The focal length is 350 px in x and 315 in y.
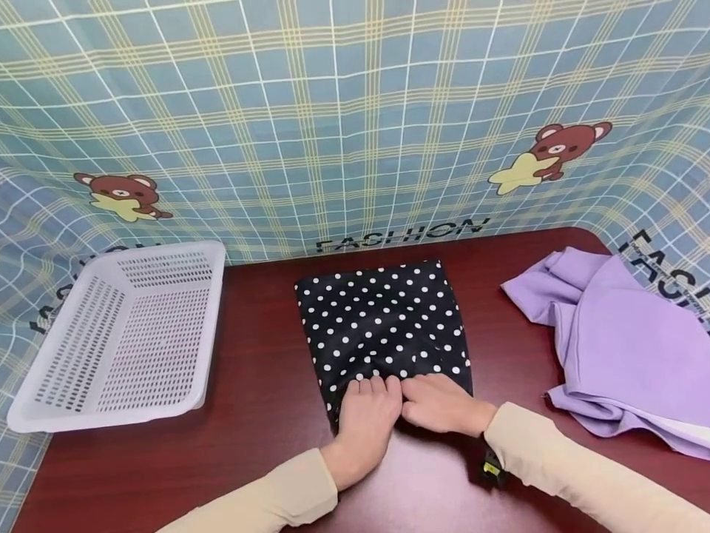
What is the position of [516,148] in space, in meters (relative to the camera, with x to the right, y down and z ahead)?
(0.225, -0.182, 0.505)

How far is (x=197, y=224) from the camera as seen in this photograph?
57.9 centimetres

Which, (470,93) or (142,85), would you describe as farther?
(470,93)

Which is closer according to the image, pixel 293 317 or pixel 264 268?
pixel 293 317

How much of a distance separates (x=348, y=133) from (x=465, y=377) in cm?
41.9

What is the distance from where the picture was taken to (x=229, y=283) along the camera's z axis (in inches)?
27.37

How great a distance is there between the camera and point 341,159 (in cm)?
45.7

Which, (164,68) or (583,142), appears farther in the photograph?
(583,142)

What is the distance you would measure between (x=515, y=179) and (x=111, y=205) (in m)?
0.646

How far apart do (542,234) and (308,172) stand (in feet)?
1.810

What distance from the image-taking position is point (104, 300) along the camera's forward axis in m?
0.623

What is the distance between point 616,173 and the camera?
24.79 inches

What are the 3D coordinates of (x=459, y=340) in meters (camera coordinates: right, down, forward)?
(0.168, 0.133, 0.579)

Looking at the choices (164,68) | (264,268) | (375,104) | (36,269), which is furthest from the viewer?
(264,268)

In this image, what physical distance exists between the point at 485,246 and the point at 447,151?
1.069 ft

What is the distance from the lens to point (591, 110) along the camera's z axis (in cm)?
47.1

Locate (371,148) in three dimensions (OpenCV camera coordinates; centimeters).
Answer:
(2.1, -16.9, 45.2)

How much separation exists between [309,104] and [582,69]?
0.308 m

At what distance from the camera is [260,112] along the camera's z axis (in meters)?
0.388

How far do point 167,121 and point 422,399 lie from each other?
0.479 meters

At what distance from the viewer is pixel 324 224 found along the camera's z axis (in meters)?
0.592

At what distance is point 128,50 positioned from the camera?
31.2cm

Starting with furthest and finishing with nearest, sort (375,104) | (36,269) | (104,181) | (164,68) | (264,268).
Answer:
(264,268) > (36,269) > (104,181) > (375,104) > (164,68)
